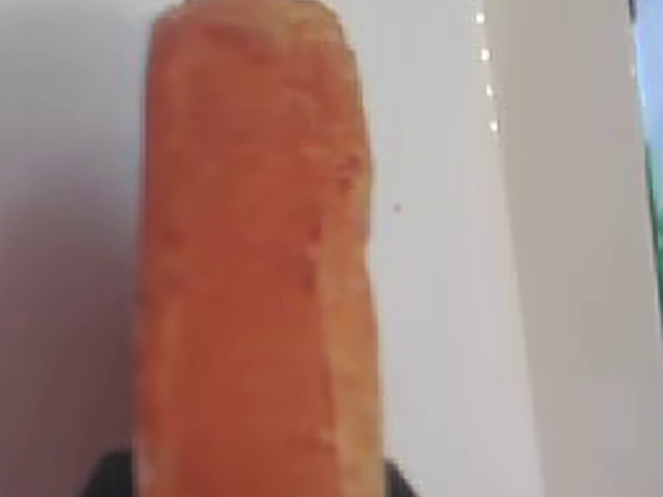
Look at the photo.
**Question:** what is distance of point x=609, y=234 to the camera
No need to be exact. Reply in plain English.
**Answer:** It's roughly 24 centimetres from the lens.

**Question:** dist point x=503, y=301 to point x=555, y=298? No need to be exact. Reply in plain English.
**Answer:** Straight line: 1 centimetre.

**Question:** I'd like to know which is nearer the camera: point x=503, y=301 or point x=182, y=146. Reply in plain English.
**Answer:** Pretty sure it's point x=182, y=146.

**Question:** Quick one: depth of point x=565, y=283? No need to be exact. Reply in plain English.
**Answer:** Close to 24 centimetres.

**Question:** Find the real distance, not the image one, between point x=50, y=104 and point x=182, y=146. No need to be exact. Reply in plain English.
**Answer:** I'd say 7 centimetres.

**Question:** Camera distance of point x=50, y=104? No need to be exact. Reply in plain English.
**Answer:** Looks like 16 centimetres.

